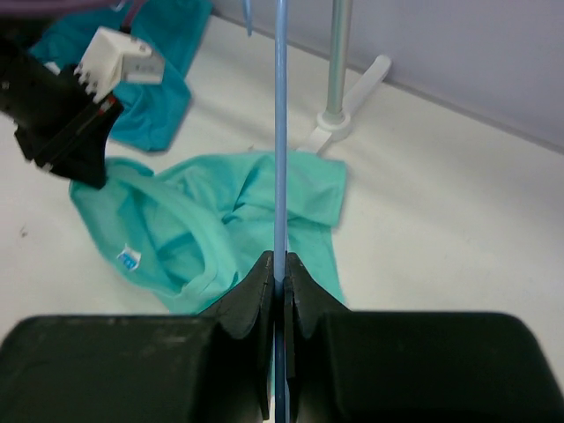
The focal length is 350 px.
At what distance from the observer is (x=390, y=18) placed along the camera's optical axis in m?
0.581

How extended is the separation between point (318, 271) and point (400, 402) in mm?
442

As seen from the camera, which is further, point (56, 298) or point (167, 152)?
point (167, 152)

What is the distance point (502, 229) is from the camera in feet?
1.617

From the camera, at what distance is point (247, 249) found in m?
0.450

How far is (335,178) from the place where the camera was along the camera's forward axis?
0.513 metres

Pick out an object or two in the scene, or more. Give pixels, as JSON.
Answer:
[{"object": "t-shirt", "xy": [221, 216]}]

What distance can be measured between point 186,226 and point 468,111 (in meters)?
0.523

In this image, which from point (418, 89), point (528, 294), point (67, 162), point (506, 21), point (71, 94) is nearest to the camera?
point (71, 94)

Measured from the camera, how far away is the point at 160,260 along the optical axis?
17.02 inches

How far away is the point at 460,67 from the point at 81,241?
2.146ft

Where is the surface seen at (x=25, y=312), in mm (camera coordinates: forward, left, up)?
(443, 326, -132)

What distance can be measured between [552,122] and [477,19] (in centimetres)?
21.1

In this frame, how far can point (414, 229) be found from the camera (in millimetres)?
495

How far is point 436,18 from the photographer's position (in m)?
0.539

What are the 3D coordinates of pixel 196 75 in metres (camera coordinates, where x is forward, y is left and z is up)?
(0.656, 0.156, 0.256)

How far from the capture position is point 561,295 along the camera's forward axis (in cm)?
44.6

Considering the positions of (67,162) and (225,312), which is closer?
(225,312)
